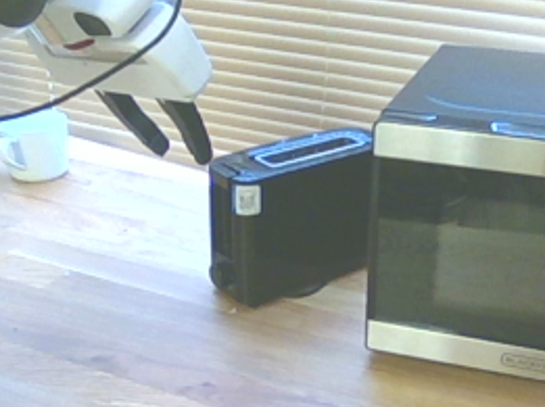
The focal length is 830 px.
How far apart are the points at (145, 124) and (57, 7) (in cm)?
18.6
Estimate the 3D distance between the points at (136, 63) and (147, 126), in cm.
13.3
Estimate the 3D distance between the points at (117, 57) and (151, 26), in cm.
6.7
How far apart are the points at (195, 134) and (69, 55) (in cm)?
13.0
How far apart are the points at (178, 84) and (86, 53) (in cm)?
10.8
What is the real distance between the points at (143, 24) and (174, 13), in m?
0.027
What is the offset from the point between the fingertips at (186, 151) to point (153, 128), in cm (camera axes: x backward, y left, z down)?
-0.2, 3.4, -2.3
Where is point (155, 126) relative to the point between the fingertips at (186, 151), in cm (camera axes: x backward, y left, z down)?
-0.4, 3.2, -2.6
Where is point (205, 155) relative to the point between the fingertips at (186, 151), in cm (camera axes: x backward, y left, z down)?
3.6, -2.4, 1.0
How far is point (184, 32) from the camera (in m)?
0.666
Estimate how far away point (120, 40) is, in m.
0.656
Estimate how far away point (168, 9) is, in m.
0.658
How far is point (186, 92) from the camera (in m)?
0.688
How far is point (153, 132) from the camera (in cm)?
82.9
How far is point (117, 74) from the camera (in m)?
0.724
